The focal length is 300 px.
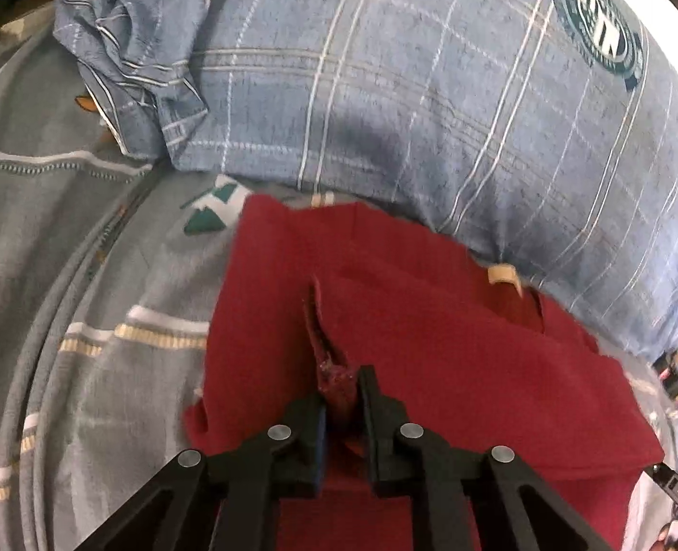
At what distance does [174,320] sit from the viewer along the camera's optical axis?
13.9cm

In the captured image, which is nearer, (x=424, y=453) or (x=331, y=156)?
(x=424, y=453)

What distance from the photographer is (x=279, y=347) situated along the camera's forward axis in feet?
0.412

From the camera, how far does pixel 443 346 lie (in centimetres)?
14.9

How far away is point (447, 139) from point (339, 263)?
0.149 m

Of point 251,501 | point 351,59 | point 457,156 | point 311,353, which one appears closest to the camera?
point 251,501

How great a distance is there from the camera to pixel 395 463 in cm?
6.6

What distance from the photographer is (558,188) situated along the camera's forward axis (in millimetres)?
234

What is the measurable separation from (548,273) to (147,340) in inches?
14.93

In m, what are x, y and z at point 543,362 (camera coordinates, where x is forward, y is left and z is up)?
(0.171, -0.142, -0.058)

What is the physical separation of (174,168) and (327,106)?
0.483 feet

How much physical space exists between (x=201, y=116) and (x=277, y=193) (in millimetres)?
102

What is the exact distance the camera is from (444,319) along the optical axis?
0.161m

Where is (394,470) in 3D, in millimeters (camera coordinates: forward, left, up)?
(64, -14, -48)

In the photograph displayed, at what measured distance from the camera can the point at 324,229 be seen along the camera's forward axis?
0.611ft

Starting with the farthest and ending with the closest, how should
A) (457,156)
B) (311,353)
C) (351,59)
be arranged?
(457,156) → (351,59) → (311,353)

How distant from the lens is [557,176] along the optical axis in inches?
9.02

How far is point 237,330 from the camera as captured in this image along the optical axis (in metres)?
0.126

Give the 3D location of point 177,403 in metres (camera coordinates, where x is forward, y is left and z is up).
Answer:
(0.114, 0.073, -0.056)

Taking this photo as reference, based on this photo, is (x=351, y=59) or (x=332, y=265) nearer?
(x=332, y=265)

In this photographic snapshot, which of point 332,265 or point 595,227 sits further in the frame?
point 595,227

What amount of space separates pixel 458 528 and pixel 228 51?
30.1 centimetres

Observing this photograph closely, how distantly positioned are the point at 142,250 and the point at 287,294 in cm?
10.9
